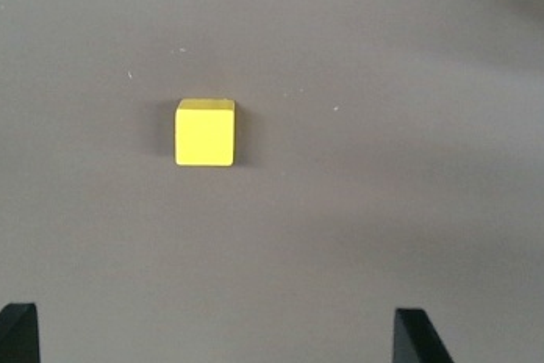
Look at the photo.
| fingertip distance (the yellow block at 204,135) | 35.5 centimetres |
